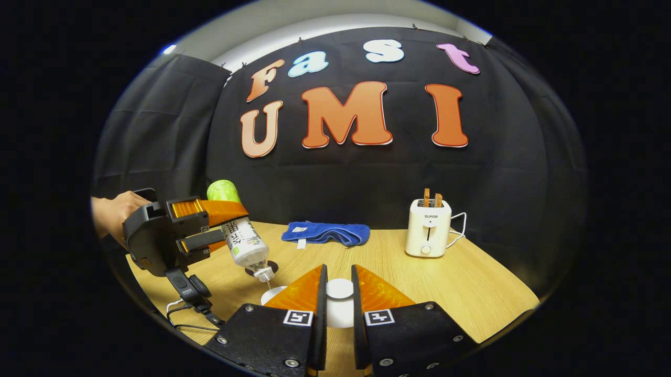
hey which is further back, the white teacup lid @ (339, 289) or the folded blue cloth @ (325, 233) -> the folded blue cloth
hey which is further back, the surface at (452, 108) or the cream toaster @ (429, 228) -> the surface at (452, 108)
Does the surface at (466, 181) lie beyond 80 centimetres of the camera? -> no
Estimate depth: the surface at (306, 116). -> 66.6 centimetres
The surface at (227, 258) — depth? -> 42.0 centimetres
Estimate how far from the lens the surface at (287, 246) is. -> 55.7 centimetres
